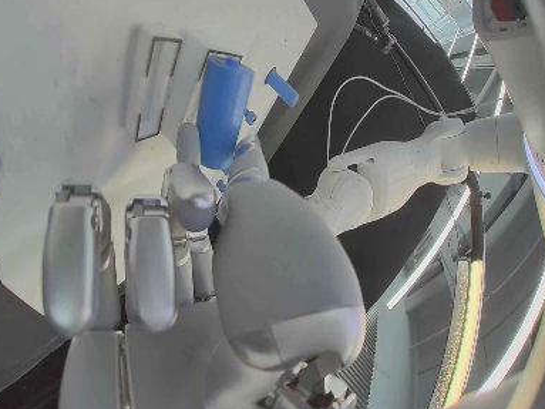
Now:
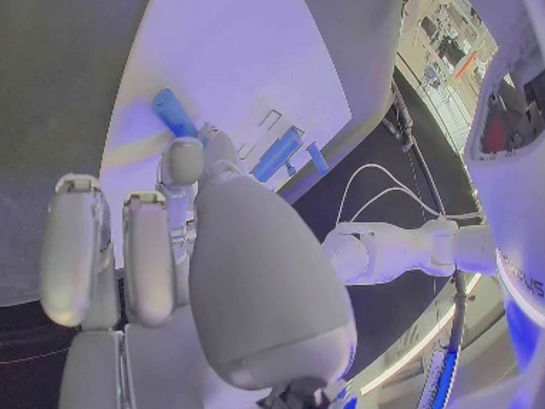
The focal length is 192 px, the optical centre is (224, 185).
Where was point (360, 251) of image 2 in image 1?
[362, 186]
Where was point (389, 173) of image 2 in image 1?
[375, 81]
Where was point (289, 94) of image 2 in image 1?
[191, 10]
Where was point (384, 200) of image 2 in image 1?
[376, 113]
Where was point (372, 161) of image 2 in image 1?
[353, 74]
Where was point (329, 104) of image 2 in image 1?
[276, 11]
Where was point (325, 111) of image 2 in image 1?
[273, 23]
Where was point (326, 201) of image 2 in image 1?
[312, 133]
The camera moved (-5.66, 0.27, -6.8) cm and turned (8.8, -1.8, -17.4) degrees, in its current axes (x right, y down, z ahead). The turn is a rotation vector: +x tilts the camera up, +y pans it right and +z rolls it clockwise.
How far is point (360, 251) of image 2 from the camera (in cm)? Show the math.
In image 1: (362, 186)
Lens distortion: too large to triangulate
Depth by eye ≈ 32.5 cm
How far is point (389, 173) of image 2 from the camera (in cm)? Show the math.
In image 1: (375, 81)
Lens distortion: too large to triangulate
Depth by eye ≈ 59.2 cm
